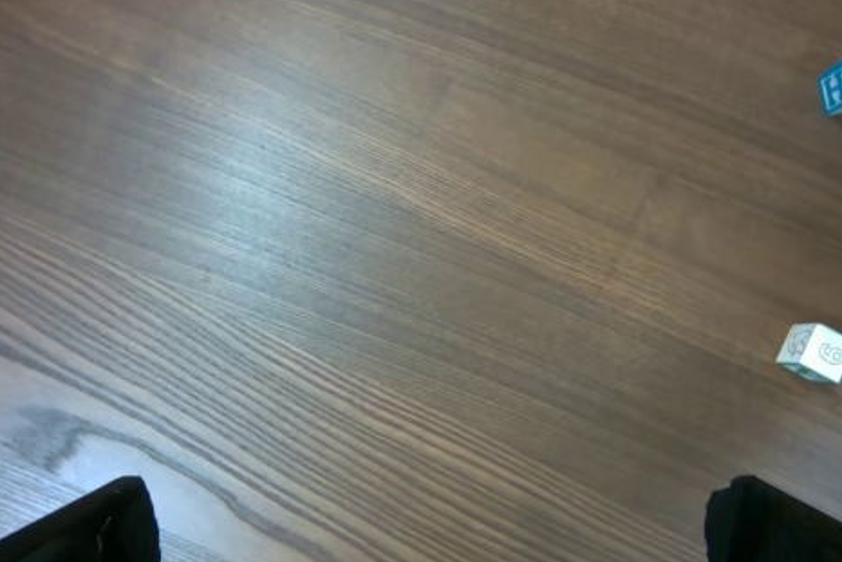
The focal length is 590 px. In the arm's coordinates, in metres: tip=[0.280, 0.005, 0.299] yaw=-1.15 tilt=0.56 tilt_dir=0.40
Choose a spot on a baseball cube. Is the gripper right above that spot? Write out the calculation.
Baseball cube: pixel (815, 353)
Spot straight below the gripper: (434, 395)
Gap right in the picture ~ 0.251 m
Gap up in the picture ~ 0.031 m
Picture right, in the arm's axes = (cos(yaw), sin(yaw)) = (cos(-1.15), sin(-1.15)) = (0.408, -0.913)
Picture up, in the arm's axes = (-sin(yaw), cos(yaw)) = (0.913, 0.408)
Move = gap right * picture right + gap up * picture up = 0.251 * (0.408, -0.913) + 0.031 * (0.913, 0.408) = (0.131, -0.217) m
Goal = tip + move = (0.280, 0.005) + (0.131, -0.217) = (0.411, -0.212) m
Distance to move = sqrt(0.131**2 + (-0.217)**2) = 0.253 m
Lined up (within 0.02 m)? 0.253 >= 0.02, so no
